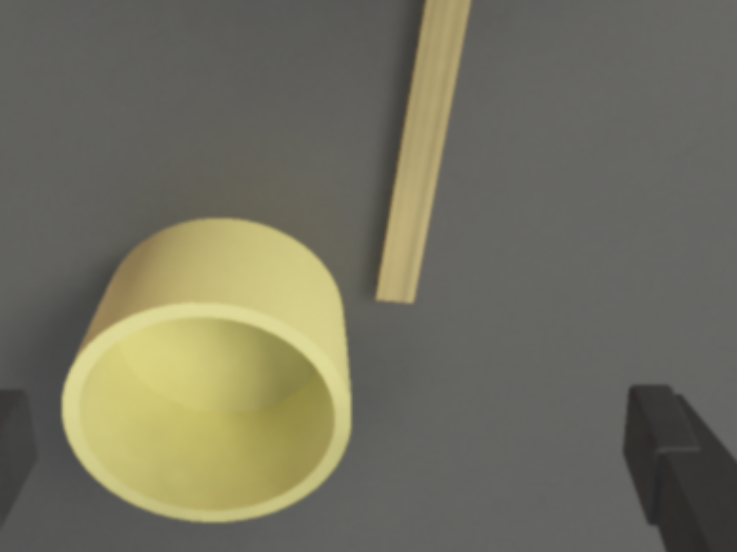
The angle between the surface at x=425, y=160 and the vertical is 90 deg.
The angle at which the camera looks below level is 56 deg.
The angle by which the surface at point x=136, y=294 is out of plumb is 3 deg.
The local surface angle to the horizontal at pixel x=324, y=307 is 87 deg.
